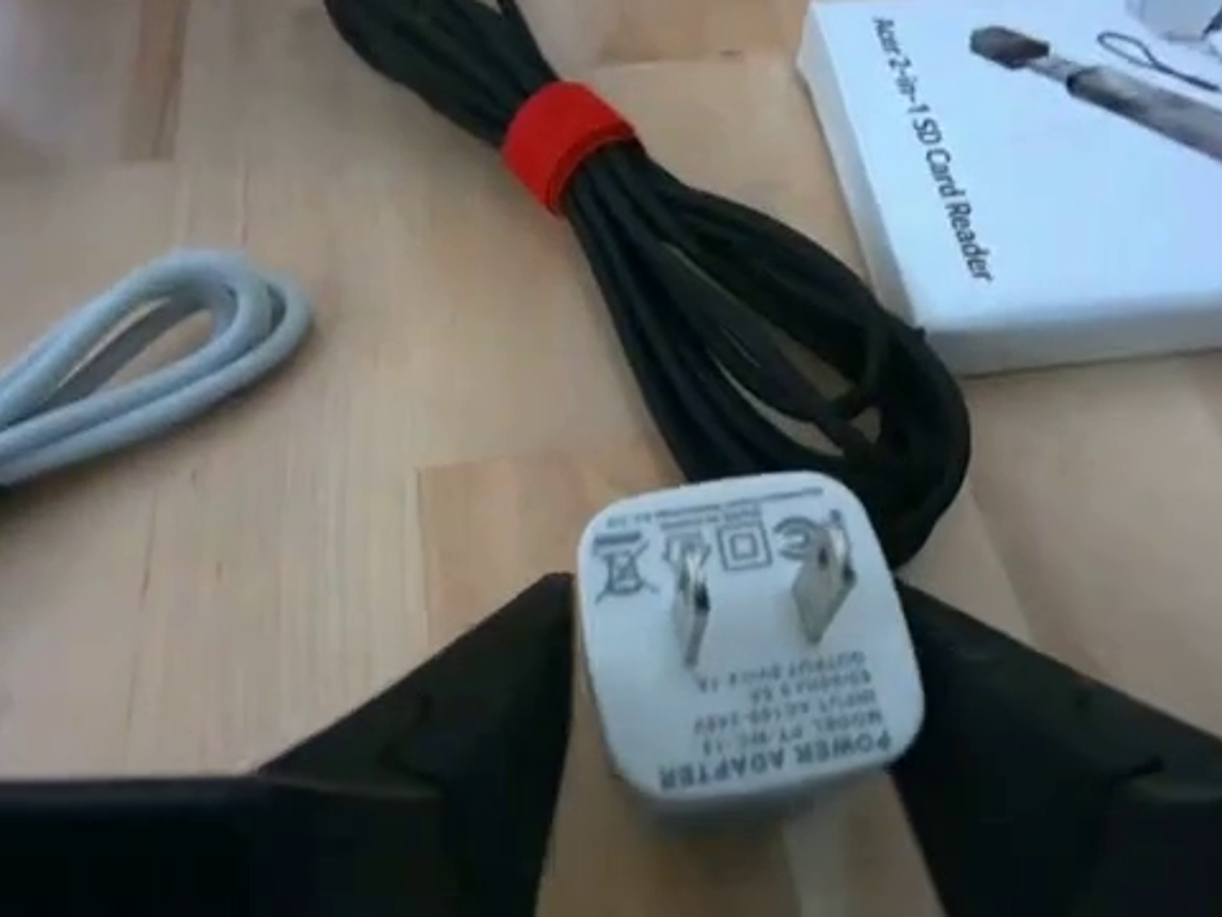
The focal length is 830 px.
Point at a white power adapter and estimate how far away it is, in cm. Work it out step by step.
Pixel: (754, 678)
Edges: (710, 482), (781, 800)
Span in pixels = √((781 - 710)² + (800 - 482)²) = 326 px
Physical span ≈ 3.3 cm
Depth = focal length · physical span / span in pixels = 830 · 3.3 / 326 = 8.4 cm
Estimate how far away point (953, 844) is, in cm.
8.1
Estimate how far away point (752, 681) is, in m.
0.081
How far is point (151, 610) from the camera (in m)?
0.120
